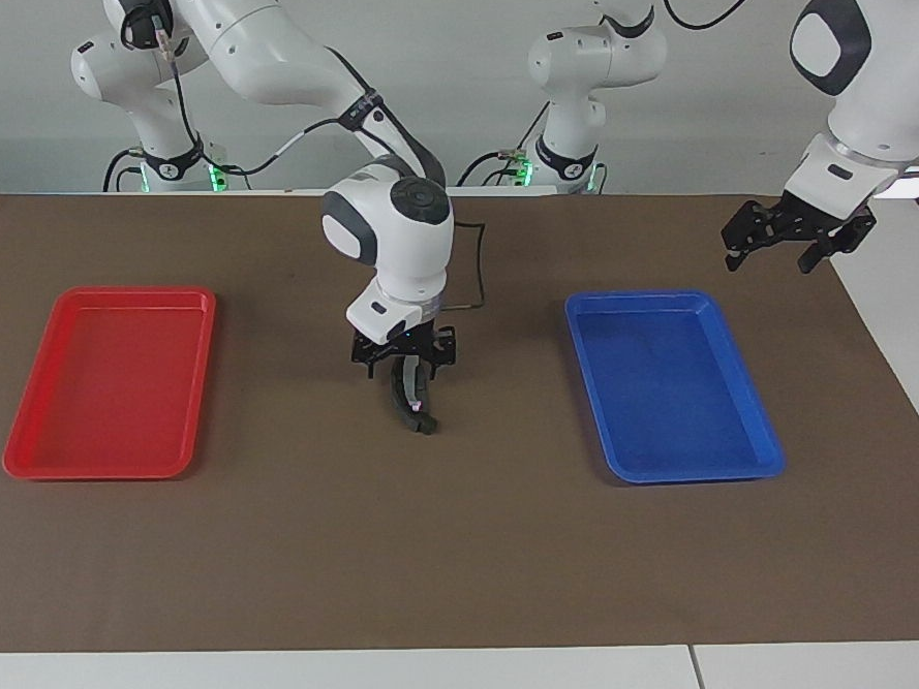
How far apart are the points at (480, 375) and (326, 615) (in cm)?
42.3
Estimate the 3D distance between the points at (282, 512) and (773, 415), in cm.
75.7
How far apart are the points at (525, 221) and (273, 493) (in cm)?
68.9
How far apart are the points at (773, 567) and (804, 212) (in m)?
0.48
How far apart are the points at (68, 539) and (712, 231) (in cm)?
120.8
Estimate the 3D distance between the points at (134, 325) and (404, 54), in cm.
106.9
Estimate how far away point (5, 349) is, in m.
1.02
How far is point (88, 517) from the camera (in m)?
0.87
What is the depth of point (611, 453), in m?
0.92
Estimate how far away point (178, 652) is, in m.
0.78
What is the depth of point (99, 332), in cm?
104.5
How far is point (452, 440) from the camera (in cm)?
95.0
